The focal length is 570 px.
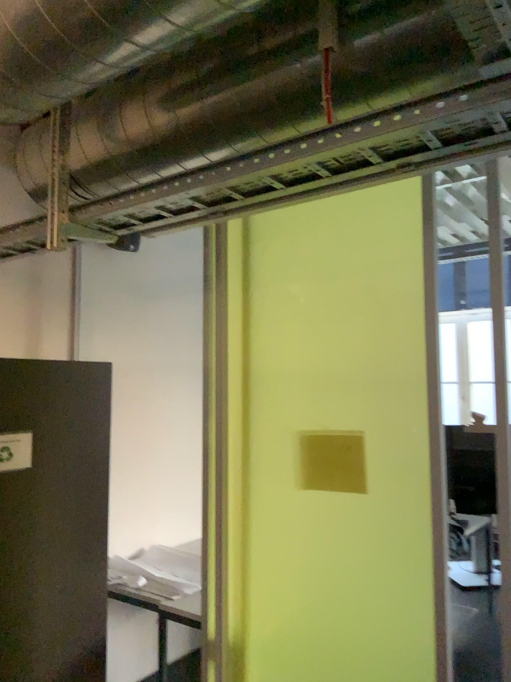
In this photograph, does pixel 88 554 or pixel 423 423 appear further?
pixel 88 554

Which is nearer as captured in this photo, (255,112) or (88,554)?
(255,112)

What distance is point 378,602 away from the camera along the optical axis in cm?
199

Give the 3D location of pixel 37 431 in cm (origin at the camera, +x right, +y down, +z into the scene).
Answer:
(-90, 40, 233)

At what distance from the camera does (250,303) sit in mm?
2424

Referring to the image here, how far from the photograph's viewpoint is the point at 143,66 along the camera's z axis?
1.90 m

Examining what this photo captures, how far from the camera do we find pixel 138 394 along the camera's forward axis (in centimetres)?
364

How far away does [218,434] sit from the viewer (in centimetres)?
245

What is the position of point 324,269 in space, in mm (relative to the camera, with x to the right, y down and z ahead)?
(276, -253, 2221)

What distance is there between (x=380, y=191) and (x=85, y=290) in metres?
1.92

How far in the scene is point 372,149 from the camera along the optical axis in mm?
1435

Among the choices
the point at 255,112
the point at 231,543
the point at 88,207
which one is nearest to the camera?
the point at 255,112

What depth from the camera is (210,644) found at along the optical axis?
239 cm

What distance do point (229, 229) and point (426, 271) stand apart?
0.91 metres

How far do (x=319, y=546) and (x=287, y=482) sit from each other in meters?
0.27

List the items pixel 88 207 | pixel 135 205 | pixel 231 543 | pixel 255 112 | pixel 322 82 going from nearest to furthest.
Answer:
pixel 322 82 → pixel 255 112 → pixel 135 205 → pixel 88 207 → pixel 231 543

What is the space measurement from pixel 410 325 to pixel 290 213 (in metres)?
0.69

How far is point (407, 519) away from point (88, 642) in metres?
1.54

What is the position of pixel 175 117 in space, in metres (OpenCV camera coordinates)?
(-0.26, -0.70, 1.84)

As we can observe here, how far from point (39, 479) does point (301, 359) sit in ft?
3.86

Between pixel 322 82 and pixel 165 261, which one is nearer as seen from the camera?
pixel 322 82

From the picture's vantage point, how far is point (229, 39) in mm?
1683

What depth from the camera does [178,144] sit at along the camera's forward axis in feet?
6.32
